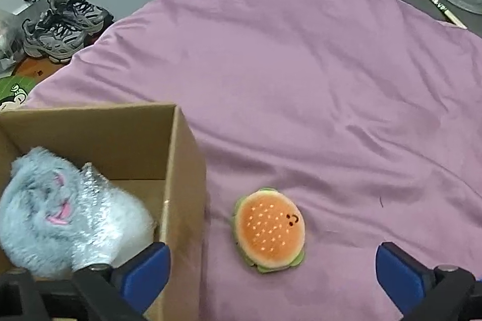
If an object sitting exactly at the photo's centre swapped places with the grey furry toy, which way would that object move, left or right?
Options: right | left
left
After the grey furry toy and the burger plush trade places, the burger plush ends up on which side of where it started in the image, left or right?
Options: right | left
left
